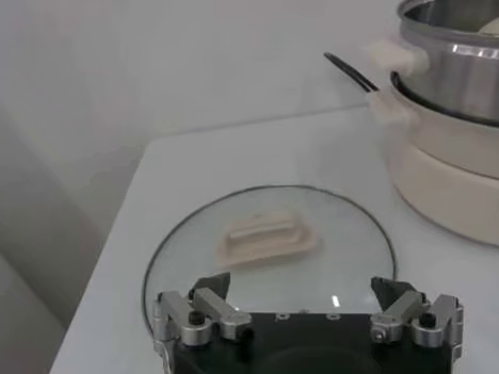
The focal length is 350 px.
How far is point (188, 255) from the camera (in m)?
0.41
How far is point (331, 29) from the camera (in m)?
0.59
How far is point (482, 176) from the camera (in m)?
0.34
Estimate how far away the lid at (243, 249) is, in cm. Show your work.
True size ≈ 27.6 cm
Opposite edges: (156, 251), (392, 248)
Size in the image = √((392 − 156)² + (251 − 248)²) = 236 px
Depth = focal length × true size ÷ size in the image = 350 × 27.6 ÷ 236 = 40.9 cm
